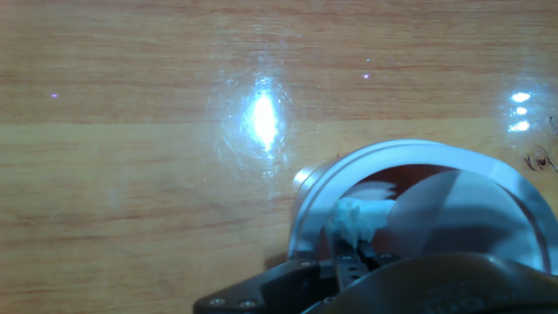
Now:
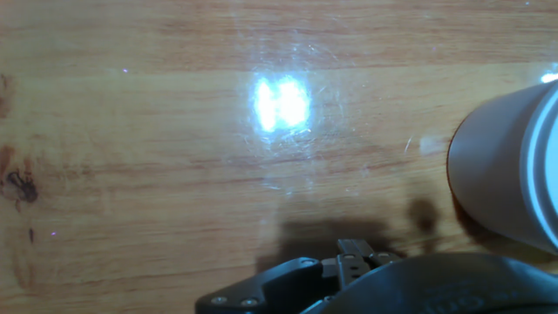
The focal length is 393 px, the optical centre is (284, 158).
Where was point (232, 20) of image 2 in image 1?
[66, 71]
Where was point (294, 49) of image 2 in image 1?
[130, 102]
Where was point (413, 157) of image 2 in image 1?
[252, 215]
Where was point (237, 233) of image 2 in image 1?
[66, 293]
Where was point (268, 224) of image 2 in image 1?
[98, 284]
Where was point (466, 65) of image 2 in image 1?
[305, 122]
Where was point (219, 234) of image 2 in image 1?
[47, 294]
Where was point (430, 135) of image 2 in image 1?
[269, 193]
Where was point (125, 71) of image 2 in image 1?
out of view
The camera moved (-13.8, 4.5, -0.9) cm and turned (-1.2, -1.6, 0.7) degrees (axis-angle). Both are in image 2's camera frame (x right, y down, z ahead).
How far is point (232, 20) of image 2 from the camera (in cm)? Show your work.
In image 1: (66, 71)
Lens distortion: small
Without the rotation = (66, 71) rotated by (1.2, 1.6, -0.7) degrees = (78, 66)
Parallax in x = 78 - 232 = -154 px
Pixels from centre = 78 - 284 = -206 px
Depth = (focal length * move right - pixels from centre * move ahead) / parallax = (393 * (-13.8) - (-206) * (-0.9)) / (-154) = (-5423.4 - 185.4) / (-154) = -5608.8 / (-154) = 36.4 cm
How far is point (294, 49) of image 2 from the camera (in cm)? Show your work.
In image 1: (130, 102)
Lens distortion: small
Without the rotation = (130, 102) rotated by (1.2, 1.6, -0.7) degrees = (141, 96)
Parallax in x = 141 - 294 = -153 px
Pixels from centre = 141 - 284 = -143 px
Depth = (focal length * move right - pixels from centre * move ahead) / parallax = (393 * (-13.8) - (-143) * (-0.9)) / (-153) = (-5423.4 - 128.7) / (-153) = -5552.1 / (-153) = 36.3 cm
